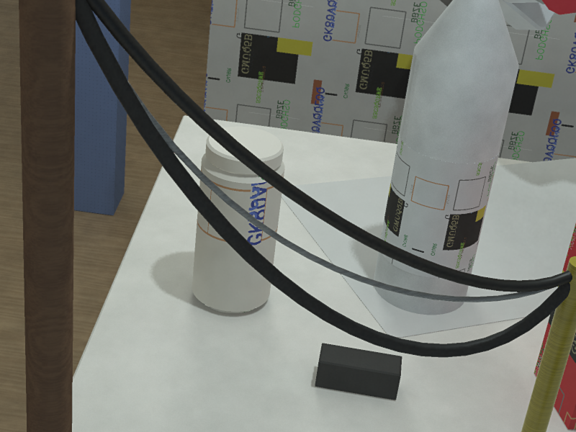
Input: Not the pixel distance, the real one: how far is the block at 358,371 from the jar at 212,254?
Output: roughly 0.162 m
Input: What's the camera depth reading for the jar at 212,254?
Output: The jar at 212,254 sits about 0.904 m away.
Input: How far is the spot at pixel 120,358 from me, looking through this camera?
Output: About 0.863 m.
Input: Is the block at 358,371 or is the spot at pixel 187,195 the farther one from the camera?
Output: Farther: the block at 358,371
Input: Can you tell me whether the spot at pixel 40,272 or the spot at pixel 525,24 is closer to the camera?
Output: The spot at pixel 40,272, it seems.
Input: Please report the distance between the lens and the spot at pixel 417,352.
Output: Depth: 0.644 m.
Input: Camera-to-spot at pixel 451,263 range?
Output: I'd estimate 0.940 m.
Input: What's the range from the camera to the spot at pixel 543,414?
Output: The spot at pixel 543,414 sits about 0.707 m away.
